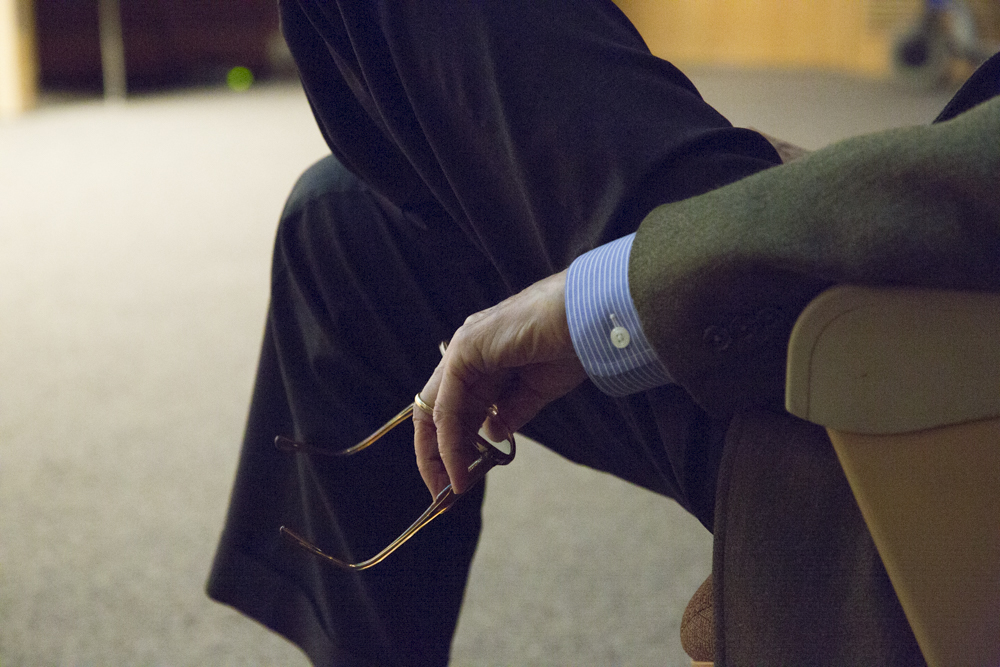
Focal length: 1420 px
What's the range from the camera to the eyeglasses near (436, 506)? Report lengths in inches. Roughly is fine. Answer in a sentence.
Measured from the camera, the eyeglasses near (436, 506) is 33 inches away.
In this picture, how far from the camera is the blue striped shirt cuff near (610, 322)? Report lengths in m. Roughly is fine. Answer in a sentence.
The distance between the lens and the blue striped shirt cuff near (610, 322) is 0.75 meters.
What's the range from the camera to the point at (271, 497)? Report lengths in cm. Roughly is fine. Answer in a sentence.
The z-distance from the camera to the point at (271, 497) is 110 centimeters.
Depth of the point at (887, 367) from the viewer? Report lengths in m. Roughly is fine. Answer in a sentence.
Along the camera's viewing axis, the point at (887, 367) is 0.67 meters out.
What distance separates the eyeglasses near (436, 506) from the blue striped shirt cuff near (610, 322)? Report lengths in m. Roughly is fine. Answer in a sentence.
The distance from the eyeglasses near (436, 506) to the blue striped shirt cuff near (610, 322) is 0.17 meters.
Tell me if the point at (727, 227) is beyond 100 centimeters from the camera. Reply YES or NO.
NO
